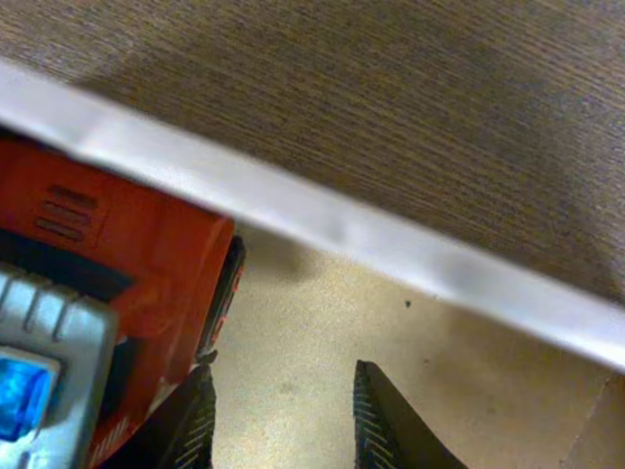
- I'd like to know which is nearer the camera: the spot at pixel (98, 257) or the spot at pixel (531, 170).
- The spot at pixel (98, 257).
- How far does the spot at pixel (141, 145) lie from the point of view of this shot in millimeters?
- 114 mm.
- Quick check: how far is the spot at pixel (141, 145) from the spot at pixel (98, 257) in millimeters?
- 53 mm.
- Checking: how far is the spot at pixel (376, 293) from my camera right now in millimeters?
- 127 mm.
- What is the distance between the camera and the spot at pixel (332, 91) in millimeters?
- 118 mm.
